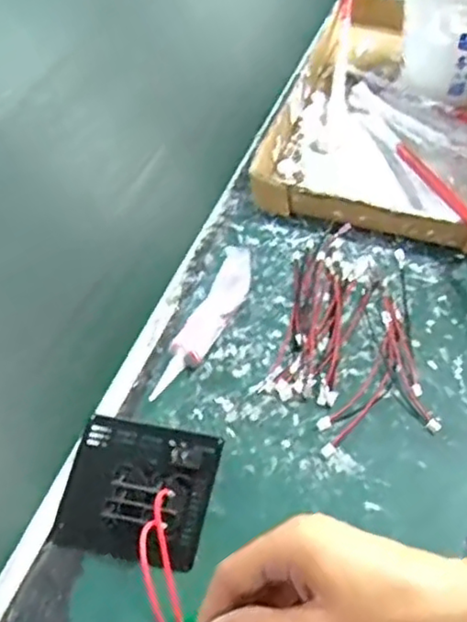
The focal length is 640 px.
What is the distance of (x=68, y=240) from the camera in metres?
1.79

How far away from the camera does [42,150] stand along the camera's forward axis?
1.74m

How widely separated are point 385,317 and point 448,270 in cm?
7.4

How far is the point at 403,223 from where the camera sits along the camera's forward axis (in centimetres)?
52.7

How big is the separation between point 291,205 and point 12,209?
132.7cm

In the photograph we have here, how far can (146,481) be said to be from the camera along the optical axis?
0.42 metres

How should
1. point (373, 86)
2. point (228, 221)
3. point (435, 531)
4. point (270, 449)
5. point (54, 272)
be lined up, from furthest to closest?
point (54, 272)
point (373, 86)
point (228, 221)
point (270, 449)
point (435, 531)

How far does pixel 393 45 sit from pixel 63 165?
123.0 cm

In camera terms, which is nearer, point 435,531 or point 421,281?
point 435,531

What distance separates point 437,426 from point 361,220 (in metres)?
0.20

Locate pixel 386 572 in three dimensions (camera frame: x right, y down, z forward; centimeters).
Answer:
(6.9, 11.8, 27.7)

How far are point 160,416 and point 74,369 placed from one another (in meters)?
1.27

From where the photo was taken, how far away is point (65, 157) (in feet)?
5.80

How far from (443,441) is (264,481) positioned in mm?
127

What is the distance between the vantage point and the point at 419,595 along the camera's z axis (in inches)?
10.52

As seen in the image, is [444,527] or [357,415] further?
[357,415]

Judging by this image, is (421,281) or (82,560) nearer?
(82,560)

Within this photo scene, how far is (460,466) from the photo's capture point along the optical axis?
0.42 meters

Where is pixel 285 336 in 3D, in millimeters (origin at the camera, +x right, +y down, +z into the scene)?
(41, 20, 497)

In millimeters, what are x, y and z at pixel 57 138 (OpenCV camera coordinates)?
(-452, -447, 1759)

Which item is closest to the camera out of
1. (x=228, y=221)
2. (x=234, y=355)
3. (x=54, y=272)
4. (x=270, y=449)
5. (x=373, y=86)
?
(x=270, y=449)

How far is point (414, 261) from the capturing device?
526 millimetres

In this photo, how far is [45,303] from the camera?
1735mm
